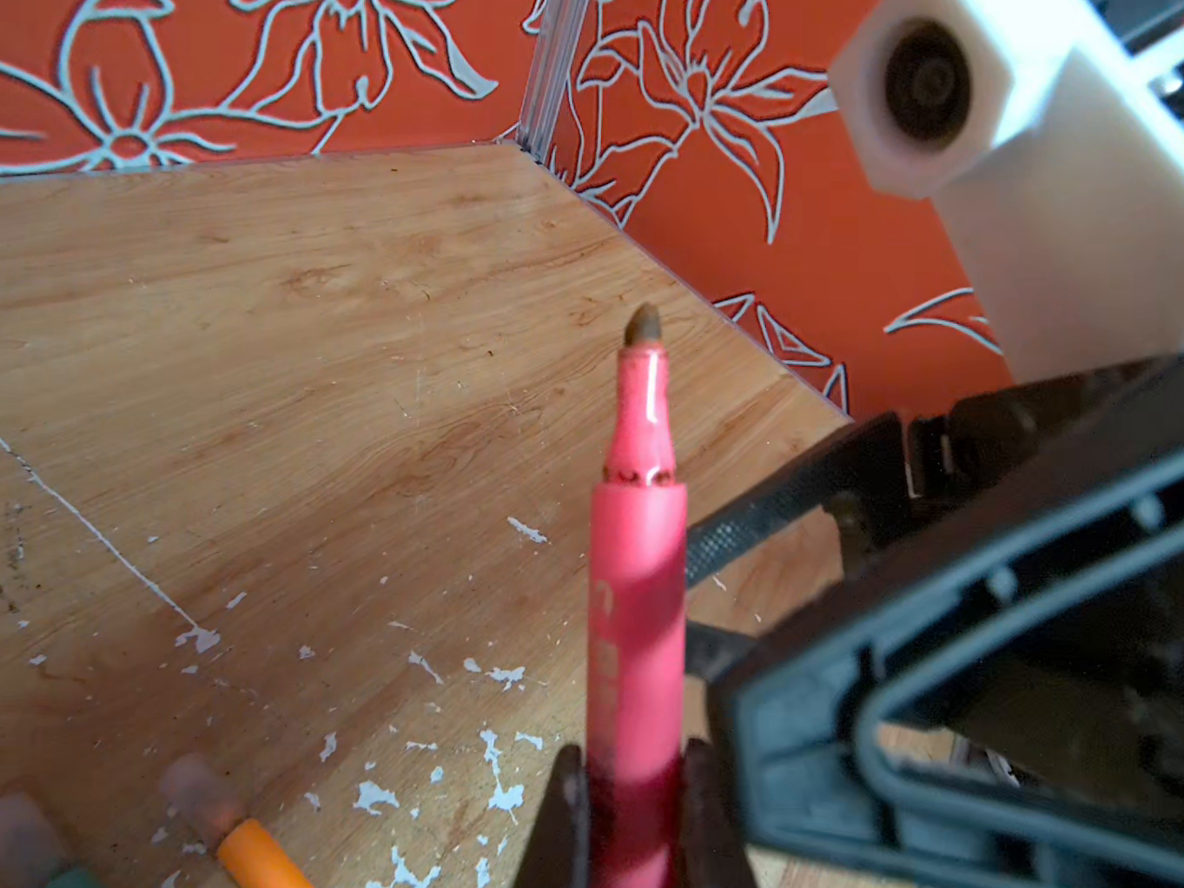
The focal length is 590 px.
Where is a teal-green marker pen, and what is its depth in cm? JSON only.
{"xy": [14, 838], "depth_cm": 20.5}
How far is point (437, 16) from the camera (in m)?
0.608
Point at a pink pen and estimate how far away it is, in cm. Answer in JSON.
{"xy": [639, 501], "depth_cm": 8.4}
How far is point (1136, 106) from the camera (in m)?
0.082
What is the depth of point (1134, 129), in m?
0.082
